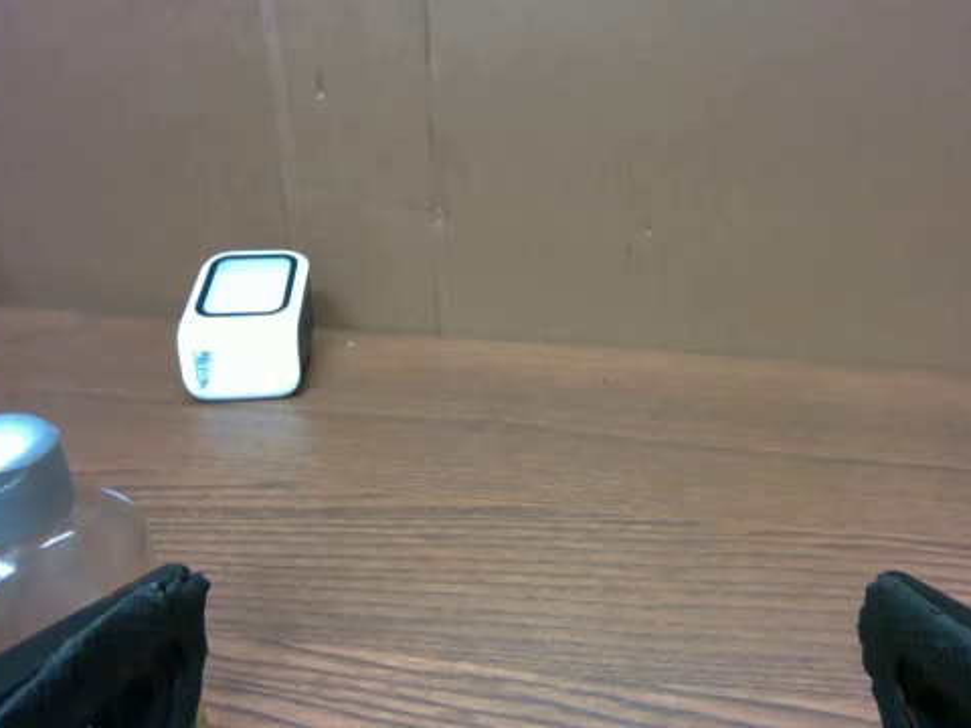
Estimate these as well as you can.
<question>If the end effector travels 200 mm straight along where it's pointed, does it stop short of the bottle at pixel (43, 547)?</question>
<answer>nope</answer>
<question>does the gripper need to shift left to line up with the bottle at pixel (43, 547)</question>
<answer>yep</answer>
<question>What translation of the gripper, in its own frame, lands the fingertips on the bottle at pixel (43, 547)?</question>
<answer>139 mm left; 50 mm down; 68 mm forward</answer>
